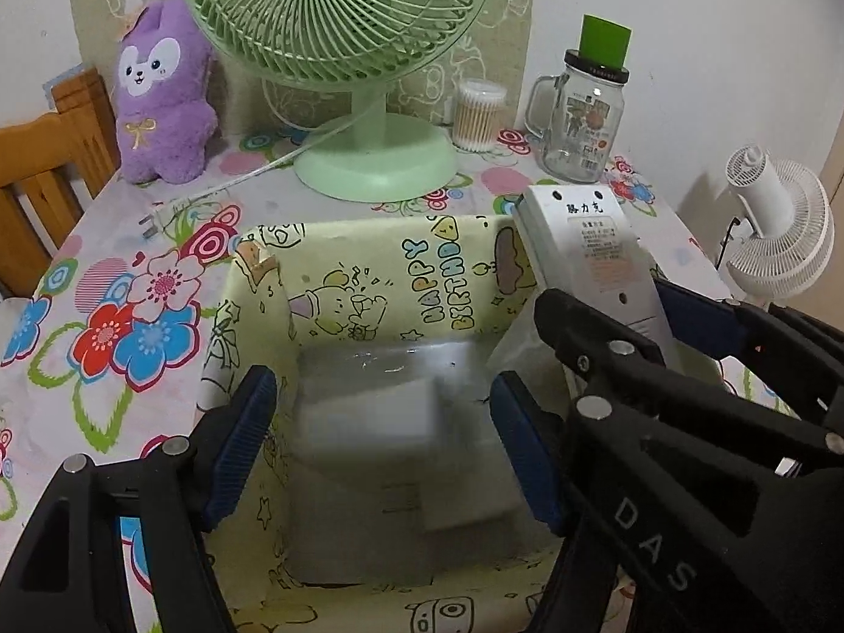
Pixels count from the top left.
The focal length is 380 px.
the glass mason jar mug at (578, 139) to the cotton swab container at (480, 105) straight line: 0.11m.
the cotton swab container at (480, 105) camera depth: 0.37m.
